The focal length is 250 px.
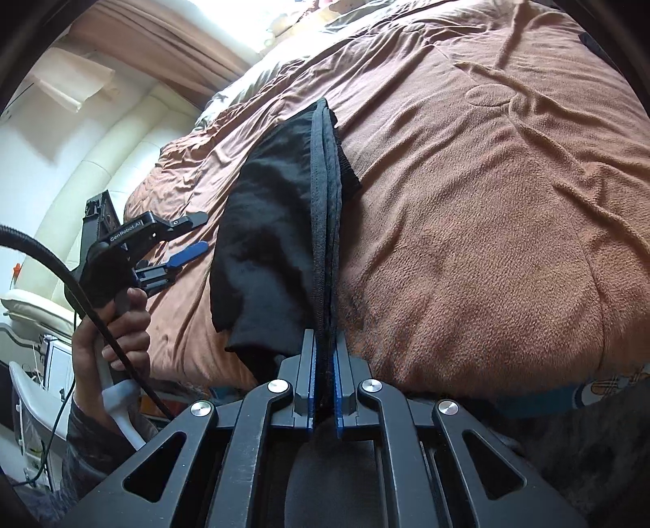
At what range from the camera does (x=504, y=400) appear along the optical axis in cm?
9.6

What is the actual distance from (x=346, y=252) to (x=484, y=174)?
0.422 feet

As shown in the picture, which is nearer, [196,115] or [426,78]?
[426,78]

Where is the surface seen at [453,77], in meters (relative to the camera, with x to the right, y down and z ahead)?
(0.174, -0.260, 0.218)

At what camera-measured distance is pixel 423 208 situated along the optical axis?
17.2 centimetres

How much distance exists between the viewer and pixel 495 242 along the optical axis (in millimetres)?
128

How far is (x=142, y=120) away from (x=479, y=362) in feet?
6.489

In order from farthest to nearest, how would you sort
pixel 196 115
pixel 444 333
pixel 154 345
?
pixel 196 115, pixel 154 345, pixel 444 333

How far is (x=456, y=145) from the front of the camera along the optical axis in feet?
0.586

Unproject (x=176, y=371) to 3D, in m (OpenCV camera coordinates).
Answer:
(-0.222, 0.147, 0.322)

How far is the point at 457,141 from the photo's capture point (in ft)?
0.589

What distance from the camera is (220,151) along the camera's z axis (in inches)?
28.28

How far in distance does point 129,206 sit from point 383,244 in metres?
1.211

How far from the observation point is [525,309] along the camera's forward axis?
0.100 meters

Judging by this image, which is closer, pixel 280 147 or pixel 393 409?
pixel 393 409

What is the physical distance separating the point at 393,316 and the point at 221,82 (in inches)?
76.78

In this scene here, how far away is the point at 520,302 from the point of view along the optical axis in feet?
0.340
